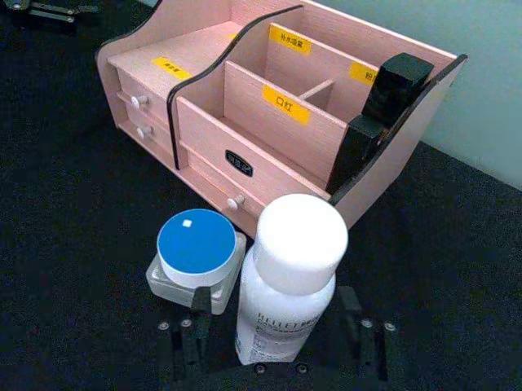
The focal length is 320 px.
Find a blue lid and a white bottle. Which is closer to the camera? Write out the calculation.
Blue lid: at (196, 240), depth ≈ 21.9 cm
White bottle: at (294, 257), depth ≈ 11.6 cm
Depths: 11.6 < 21.9
Answer: white bottle
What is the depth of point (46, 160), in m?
0.329
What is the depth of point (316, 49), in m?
0.287
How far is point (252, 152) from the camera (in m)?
0.237
